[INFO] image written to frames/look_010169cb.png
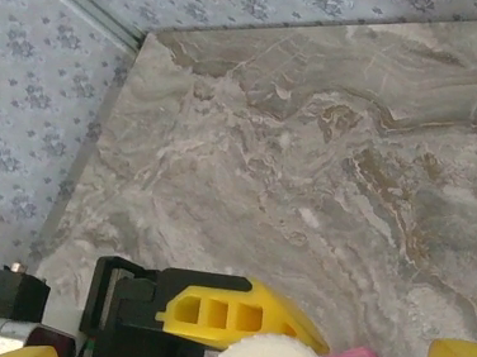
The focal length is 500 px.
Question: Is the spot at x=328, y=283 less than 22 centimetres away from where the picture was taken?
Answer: no

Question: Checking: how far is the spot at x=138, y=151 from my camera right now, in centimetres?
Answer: 76.0 centimetres

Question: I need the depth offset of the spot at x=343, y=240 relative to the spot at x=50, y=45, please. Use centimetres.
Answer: -30.0 centimetres

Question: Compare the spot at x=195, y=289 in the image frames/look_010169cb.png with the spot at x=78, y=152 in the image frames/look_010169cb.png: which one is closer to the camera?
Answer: the spot at x=195, y=289 in the image frames/look_010169cb.png

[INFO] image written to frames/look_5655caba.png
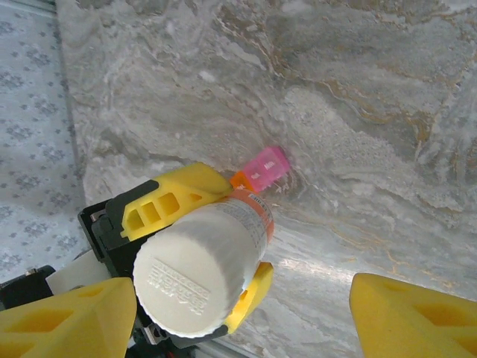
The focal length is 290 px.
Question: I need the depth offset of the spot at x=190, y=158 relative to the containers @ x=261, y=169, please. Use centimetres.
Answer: 10.7 centimetres

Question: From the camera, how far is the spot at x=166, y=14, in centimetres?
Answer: 46.8 centimetres

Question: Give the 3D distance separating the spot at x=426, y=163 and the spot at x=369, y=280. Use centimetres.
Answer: 26.4 centimetres

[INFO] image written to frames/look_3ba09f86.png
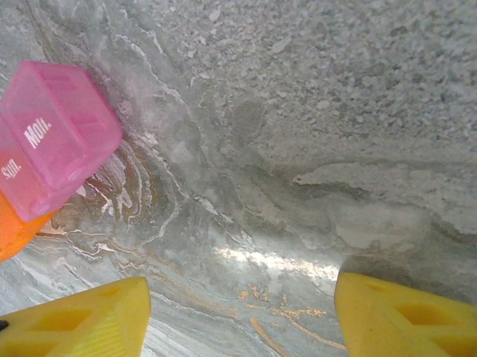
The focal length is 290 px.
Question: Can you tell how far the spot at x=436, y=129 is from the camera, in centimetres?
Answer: 7.2 centimetres

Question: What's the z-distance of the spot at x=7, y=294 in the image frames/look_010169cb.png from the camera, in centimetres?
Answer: 16.0 centimetres

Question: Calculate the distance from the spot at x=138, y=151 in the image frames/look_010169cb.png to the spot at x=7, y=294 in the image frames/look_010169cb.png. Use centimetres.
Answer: 61.0 centimetres

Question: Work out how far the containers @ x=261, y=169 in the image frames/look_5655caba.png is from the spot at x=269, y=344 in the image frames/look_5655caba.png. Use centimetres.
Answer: 28.3 centimetres

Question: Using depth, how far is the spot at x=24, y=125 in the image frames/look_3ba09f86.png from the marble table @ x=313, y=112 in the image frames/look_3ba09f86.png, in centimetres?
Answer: 9.8 centimetres

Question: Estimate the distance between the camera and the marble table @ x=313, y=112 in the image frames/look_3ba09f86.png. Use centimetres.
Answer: 8.3 centimetres

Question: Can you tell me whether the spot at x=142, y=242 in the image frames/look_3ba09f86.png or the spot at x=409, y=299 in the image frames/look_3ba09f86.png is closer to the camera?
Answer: the spot at x=409, y=299 in the image frames/look_3ba09f86.png

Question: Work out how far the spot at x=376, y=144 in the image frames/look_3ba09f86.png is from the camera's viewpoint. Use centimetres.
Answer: 7.8 centimetres

